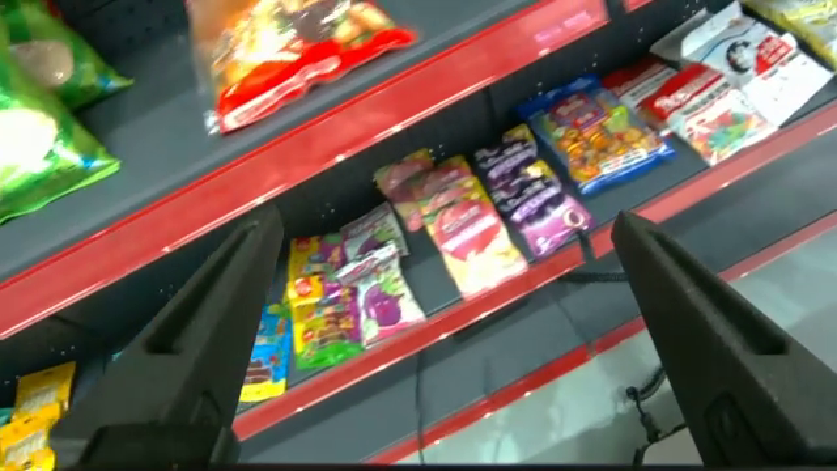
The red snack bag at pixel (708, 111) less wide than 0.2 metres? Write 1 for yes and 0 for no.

1

